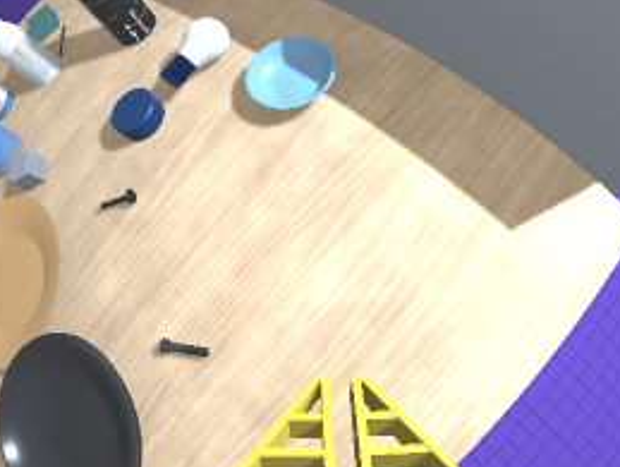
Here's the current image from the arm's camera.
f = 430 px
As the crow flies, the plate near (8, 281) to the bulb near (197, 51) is 0.315 m.
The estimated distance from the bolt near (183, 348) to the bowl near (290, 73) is 0.261 m.
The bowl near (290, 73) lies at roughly 0.385 m from the camera.
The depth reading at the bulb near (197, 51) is 0.379 m.
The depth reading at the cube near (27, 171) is 0.395 m.
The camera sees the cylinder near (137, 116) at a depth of 0.383 m.
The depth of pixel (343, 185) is 0.349 m.
